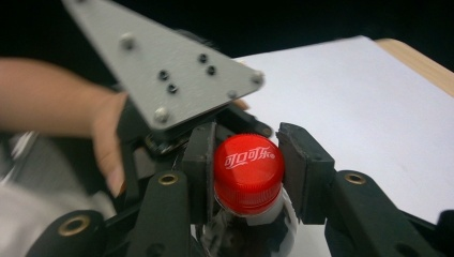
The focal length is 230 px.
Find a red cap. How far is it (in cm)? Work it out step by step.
Position in the image: (247, 155)
Endpoints: (248, 134), (248, 213)
Span in the image = 213 - 134 = 79 px
Physical span ≈ 3.1 cm
Distance from the camera = focal length · physical span / span in the image = 230 · 3.1 / 79 = 9.0 cm
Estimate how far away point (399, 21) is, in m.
1.237
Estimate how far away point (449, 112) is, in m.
0.377
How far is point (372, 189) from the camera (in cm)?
6.5
